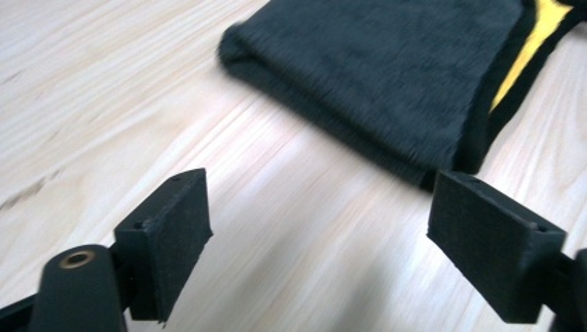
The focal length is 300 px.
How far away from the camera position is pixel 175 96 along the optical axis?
173mm

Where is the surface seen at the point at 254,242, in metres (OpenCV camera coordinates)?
(-0.017, 0.034, 0.132)

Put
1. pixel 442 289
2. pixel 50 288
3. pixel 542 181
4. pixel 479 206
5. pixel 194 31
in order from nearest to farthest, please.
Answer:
1. pixel 50 288
2. pixel 479 206
3. pixel 442 289
4. pixel 542 181
5. pixel 194 31

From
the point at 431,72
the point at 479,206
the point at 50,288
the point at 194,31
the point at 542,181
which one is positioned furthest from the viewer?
the point at 194,31

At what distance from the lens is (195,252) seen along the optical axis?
87 millimetres

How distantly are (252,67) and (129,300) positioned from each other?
0.440 ft

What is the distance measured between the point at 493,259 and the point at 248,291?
0.088 m

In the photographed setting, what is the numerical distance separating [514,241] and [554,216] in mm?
104

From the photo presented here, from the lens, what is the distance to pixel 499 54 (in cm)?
17.8

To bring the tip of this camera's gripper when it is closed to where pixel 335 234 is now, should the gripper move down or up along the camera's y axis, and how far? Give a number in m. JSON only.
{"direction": "down", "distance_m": 0.023}

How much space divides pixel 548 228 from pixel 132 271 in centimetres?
8.9

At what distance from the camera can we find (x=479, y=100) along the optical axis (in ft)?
0.515

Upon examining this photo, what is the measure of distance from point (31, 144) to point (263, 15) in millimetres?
142

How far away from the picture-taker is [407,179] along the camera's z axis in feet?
0.480

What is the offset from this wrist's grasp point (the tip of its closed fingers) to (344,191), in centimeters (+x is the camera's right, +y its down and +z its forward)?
(1.5, 0.5, 3.1)

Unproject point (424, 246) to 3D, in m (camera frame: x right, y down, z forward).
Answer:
(0.057, 0.036, 0.132)

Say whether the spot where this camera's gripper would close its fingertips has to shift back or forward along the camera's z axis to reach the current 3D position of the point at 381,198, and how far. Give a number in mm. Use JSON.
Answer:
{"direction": "forward", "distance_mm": 29}

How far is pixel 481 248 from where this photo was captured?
2.96 inches

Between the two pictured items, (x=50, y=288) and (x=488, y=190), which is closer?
(x=50, y=288)

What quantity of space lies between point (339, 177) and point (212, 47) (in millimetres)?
120

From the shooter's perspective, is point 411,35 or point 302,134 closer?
point 302,134

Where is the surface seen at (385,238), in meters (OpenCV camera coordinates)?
(0.041, 0.032, 0.133)

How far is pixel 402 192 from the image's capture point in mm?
144

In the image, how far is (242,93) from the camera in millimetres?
174

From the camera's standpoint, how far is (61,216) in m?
0.137

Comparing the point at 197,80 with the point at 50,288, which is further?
the point at 197,80

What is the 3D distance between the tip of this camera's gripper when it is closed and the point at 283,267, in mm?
40
